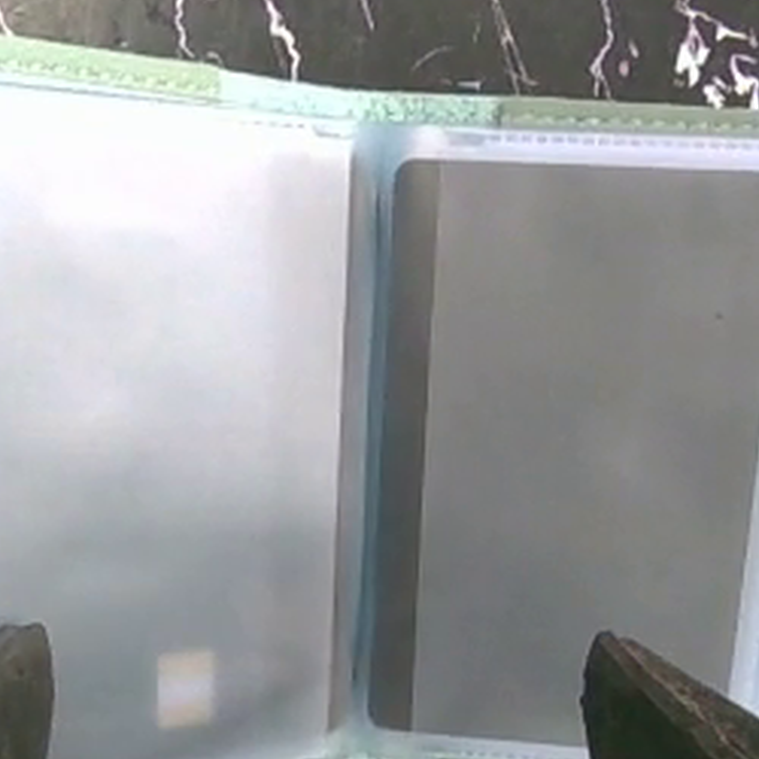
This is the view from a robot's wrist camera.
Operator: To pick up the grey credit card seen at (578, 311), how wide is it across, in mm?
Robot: 53
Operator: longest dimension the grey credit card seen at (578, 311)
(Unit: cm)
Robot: 8.5
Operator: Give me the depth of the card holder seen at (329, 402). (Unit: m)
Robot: 0.169
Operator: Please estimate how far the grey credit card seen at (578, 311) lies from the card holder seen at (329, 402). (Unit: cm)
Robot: 3.7
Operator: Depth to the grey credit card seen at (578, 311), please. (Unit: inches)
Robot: 6.5
